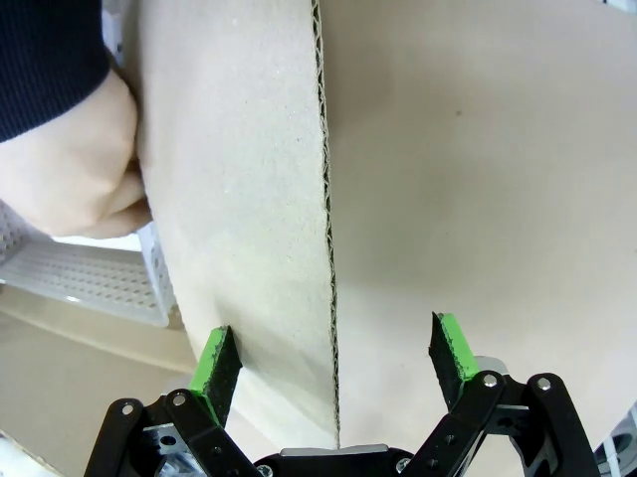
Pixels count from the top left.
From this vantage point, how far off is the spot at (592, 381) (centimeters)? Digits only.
27.5
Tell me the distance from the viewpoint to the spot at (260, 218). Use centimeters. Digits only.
11.5
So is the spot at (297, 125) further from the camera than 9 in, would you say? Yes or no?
no
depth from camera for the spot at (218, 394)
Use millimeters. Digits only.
113
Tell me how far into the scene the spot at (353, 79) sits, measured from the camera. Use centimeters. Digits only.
20.7
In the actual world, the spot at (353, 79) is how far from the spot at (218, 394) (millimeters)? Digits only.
188
